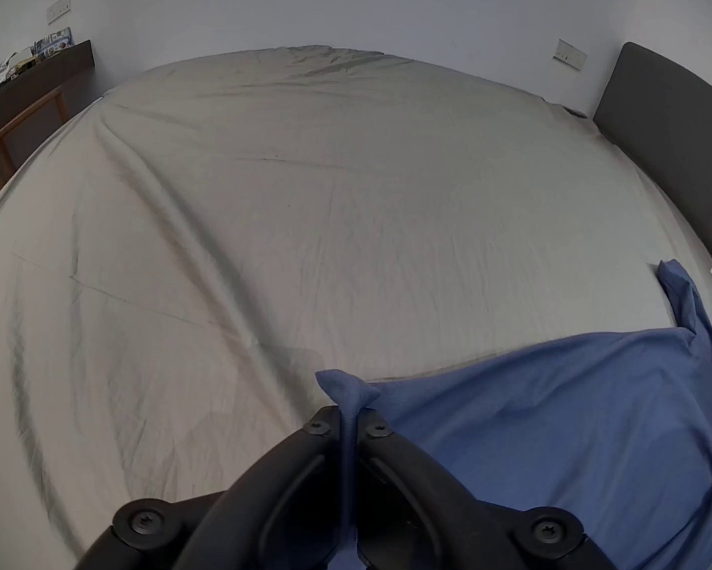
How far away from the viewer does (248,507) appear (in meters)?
0.048

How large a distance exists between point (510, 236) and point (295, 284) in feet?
0.682

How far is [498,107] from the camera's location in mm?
558

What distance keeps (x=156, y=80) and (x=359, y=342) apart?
0.961 metres

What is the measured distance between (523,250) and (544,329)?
3.37 inches

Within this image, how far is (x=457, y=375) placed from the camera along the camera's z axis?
6.12 inches

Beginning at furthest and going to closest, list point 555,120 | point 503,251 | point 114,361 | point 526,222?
point 555,120 → point 526,222 → point 503,251 → point 114,361

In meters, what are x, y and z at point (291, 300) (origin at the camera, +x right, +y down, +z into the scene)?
(-0.042, 0.010, 0.181)

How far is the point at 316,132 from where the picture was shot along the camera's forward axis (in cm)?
32.9

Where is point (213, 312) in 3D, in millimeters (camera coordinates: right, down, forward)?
(-92, 18, 168)

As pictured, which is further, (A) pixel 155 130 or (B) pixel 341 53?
(B) pixel 341 53

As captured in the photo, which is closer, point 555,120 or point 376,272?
point 376,272

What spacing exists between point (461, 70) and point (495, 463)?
1204 mm

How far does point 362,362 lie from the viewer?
0.531ft

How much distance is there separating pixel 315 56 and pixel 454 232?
794 millimetres

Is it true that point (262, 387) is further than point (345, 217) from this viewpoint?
No

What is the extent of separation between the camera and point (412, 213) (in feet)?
0.814

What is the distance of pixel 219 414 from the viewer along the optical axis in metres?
0.132

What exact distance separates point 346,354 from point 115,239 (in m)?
0.231

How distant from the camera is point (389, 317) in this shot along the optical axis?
182 millimetres

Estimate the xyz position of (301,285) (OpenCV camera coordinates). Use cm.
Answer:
(-3.7, 0.1, 18.9)

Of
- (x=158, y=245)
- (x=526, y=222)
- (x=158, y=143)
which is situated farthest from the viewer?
(x=158, y=143)

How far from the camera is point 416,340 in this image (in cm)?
17.4
